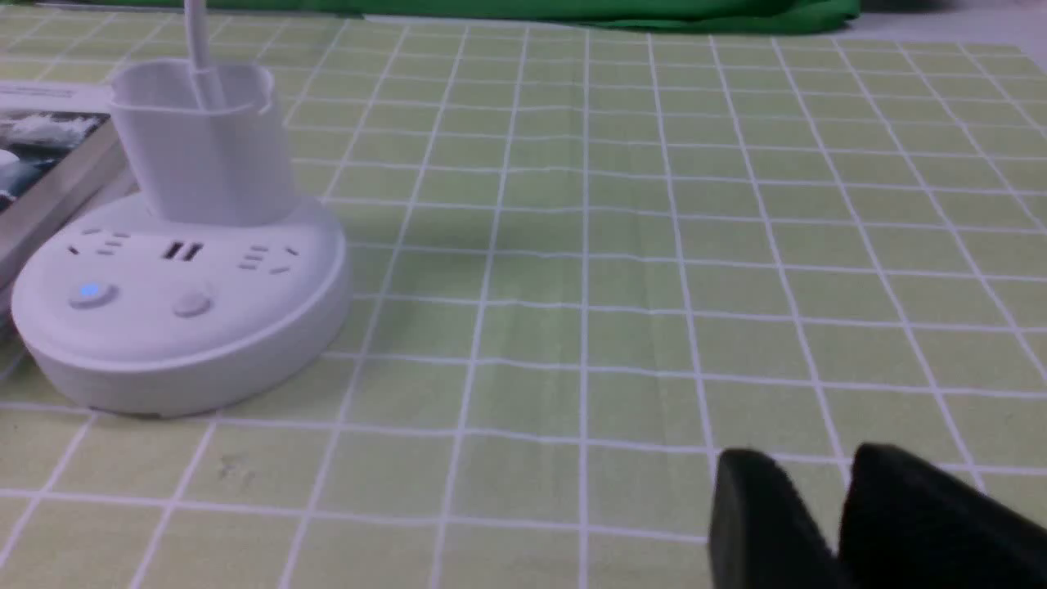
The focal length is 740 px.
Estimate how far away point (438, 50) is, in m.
0.570
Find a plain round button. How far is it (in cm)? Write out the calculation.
Position in the image: (92, 295)
Edges: (70, 294), (115, 294)
Size in pixels = 115 - 70 = 45 px
Physical size ≈ 1.7 cm
Distance from the camera = focal length * physical size / size in pixels = 740 * 1.7 / 45 = 28.0 cm
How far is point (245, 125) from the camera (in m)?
0.306
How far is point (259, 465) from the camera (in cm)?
27.6
